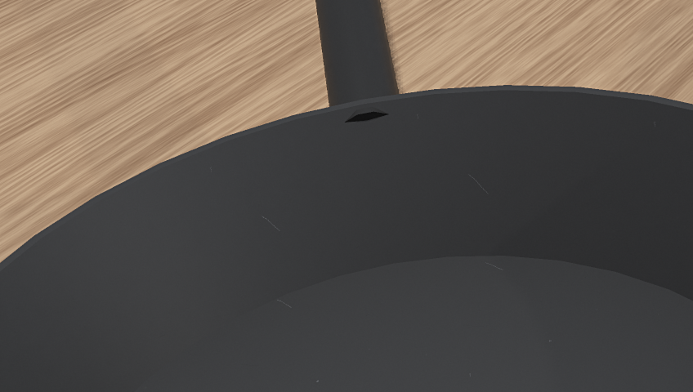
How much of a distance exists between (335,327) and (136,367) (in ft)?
0.18

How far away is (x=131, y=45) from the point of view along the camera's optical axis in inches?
20.15

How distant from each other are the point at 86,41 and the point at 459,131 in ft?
0.84

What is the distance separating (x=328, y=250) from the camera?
0.33 metres

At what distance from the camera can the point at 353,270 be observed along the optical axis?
13.03 inches

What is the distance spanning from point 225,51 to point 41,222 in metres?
0.13

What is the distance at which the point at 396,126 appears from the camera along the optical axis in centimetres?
32.9

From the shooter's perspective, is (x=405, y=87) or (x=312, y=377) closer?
(x=312, y=377)

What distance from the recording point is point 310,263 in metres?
0.33

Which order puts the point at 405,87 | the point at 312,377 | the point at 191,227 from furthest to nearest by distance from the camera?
the point at 405,87
the point at 191,227
the point at 312,377

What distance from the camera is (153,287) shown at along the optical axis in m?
0.31

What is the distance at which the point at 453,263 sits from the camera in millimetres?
326

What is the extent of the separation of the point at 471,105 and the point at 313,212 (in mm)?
55

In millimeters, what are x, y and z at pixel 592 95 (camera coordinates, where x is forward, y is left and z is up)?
(312, -68, 28)

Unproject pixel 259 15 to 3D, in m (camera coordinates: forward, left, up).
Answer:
(0.515, 0.040, 0.082)

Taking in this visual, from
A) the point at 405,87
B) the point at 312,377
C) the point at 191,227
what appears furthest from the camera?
the point at 405,87

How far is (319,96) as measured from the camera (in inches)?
17.22

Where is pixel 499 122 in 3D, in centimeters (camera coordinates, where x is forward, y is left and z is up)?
(32.3, -4.4, 2.1)

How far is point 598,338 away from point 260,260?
9.8 centimetres

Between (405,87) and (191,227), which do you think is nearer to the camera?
(191,227)

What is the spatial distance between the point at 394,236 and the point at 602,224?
0.06 m

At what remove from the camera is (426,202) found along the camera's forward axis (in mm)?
329
